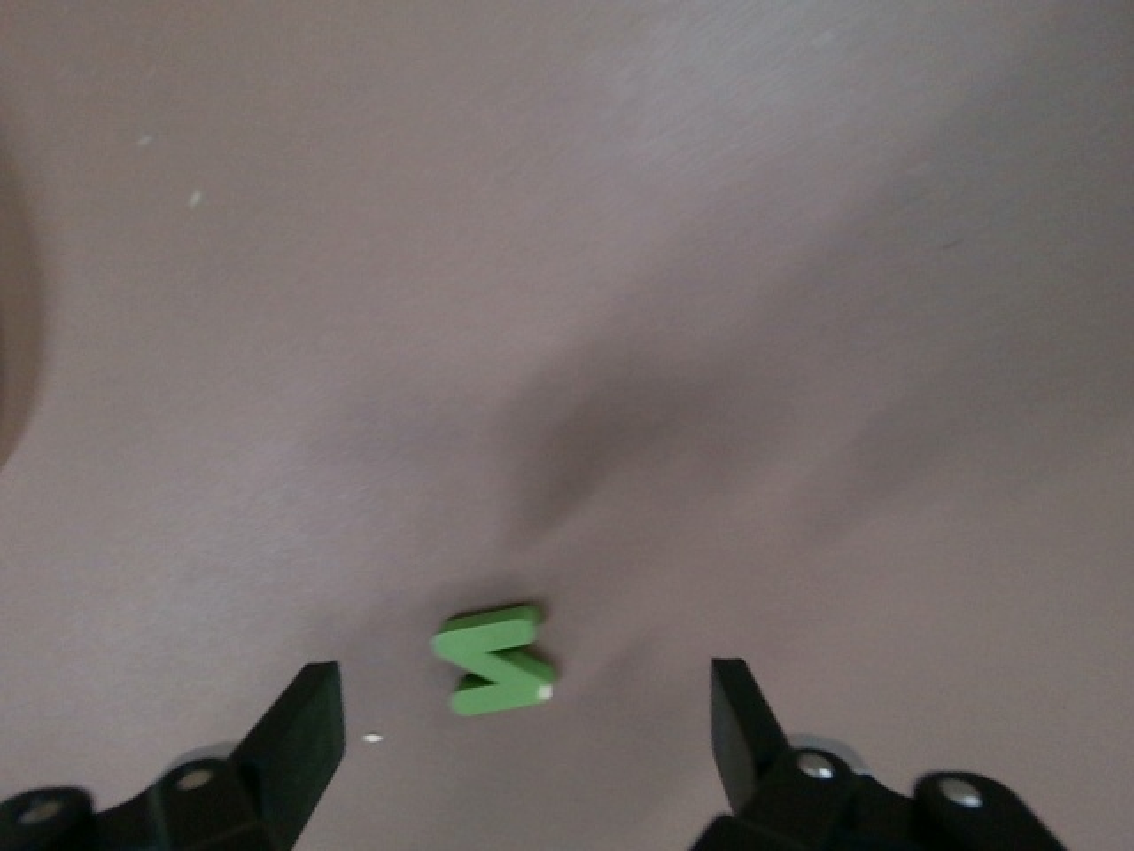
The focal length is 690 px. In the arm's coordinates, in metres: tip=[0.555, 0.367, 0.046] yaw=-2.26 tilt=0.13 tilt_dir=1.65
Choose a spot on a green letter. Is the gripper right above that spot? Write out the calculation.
Green letter: pixel (493, 662)
Going straight down, the gripper lands at: (550, 585)
Error right in the picture ≈ -0.016 m
Error up in the picture ≈ -0.023 m
Picture right, in the arm's axes = (cos(yaw), sin(yaw)) = (cos(-2.26), sin(-2.26)) = (-0.636, -0.772)
Picture up, in the arm's axes = (-sin(yaw), cos(yaw)) = (0.772, -0.636)
Move = error right × picture right + error up × picture up = -0.016 × (-0.636, -0.772) + (-0.023) × (0.772, -0.636) = (-0.008, 0.027) m
Goal = tip + move = (0.555, 0.367) + (-0.008, 0.027) = (0.547, 0.394) m
Distance to move = √((-0.008)² + 0.027²) = 0.028 m
Lined up (within 0.02 m)? 0.028 ≥ 0.02, so no
